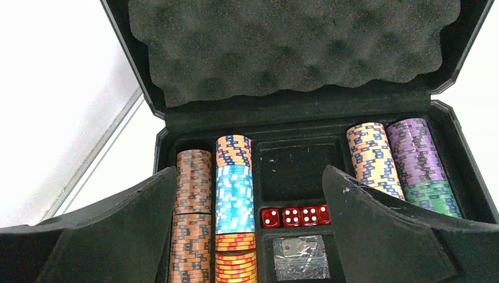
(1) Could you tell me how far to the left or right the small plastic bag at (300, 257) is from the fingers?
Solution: right 2.0 inches
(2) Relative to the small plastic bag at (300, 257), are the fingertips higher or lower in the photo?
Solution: higher
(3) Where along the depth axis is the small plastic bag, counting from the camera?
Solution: 10.1 inches
